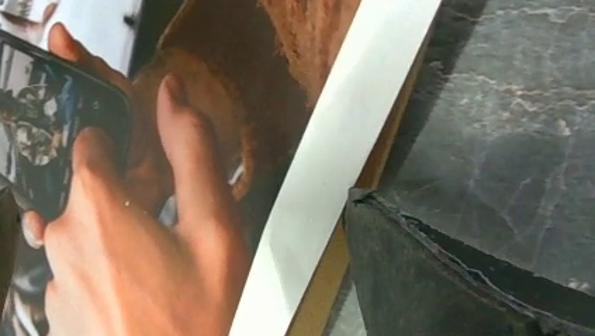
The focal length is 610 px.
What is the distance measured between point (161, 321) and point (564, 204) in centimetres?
13.0

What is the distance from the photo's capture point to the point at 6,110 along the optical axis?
0.831ft

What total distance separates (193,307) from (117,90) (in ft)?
0.26

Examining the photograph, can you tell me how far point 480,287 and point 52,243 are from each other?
0.642 feet

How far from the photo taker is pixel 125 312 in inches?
8.56

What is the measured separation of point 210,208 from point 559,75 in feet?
0.33

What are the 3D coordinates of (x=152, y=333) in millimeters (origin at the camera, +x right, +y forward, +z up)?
(-51, 210, -58)

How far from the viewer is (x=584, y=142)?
5.44 inches

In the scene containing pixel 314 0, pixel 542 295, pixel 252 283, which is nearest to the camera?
pixel 542 295

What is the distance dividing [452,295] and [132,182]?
5.50 inches

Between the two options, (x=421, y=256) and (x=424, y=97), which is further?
(x=424, y=97)

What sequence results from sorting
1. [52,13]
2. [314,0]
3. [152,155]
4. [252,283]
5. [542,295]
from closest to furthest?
[542,295] < [314,0] < [252,283] < [152,155] < [52,13]

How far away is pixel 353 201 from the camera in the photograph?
148mm

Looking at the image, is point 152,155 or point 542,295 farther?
point 152,155

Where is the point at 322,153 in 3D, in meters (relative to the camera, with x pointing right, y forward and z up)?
(0.006, 0.164, 0.004)

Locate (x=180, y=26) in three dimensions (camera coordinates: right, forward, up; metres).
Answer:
(-0.037, 0.190, 0.046)

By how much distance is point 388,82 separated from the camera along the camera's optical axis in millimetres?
151

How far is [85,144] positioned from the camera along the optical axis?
0.22 metres

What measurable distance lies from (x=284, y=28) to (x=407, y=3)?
0.04 meters

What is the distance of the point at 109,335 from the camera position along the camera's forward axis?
225 mm

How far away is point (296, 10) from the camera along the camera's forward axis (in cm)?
16.4

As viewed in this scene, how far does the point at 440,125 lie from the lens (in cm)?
15.3

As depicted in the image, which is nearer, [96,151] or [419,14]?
[419,14]
